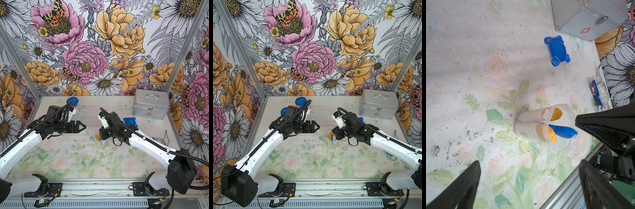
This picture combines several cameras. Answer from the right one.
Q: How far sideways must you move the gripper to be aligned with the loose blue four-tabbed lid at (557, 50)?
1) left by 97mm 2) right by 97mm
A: 2
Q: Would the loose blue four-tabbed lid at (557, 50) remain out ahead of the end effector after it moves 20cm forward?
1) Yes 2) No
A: 1
